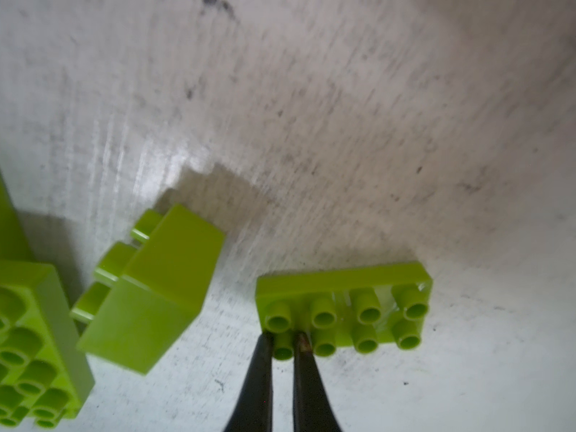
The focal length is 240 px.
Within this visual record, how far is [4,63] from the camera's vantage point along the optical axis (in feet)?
0.194

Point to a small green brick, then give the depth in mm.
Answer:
(156,288), 58 mm

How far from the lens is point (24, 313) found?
0.073m

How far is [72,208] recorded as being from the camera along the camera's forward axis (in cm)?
7.7

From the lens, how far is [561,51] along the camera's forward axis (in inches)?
2.72

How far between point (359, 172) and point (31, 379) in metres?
0.133

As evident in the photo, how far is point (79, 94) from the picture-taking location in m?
0.063

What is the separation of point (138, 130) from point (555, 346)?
0.220 m

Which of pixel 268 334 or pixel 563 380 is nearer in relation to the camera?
pixel 268 334

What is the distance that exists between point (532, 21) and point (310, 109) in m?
0.063

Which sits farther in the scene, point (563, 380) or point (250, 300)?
point (563, 380)

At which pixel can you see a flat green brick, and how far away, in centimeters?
[373,310], 9.3 centimeters

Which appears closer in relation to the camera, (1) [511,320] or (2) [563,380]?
(1) [511,320]

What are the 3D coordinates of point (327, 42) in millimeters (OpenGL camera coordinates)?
(10, 43, -63)

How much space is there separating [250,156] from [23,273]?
0.248 ft

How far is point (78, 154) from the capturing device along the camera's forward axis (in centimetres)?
7.0

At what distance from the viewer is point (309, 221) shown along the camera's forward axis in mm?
88

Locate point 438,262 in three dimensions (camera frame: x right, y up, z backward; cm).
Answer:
(6.2, -1.8, -10.2)

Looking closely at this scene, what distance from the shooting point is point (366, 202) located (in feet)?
0.283
